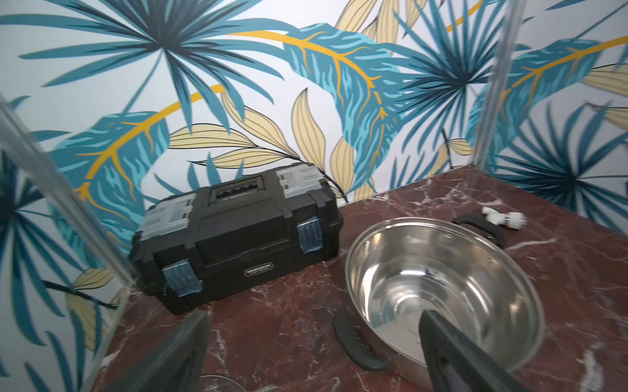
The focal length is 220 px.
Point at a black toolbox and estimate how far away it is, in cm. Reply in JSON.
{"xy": [225, 237], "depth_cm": 41.3}
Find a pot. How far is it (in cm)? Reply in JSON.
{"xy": [419, 264], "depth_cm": 45.6}
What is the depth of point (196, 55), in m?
0.464
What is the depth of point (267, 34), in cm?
48.7
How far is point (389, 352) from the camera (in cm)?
27.4
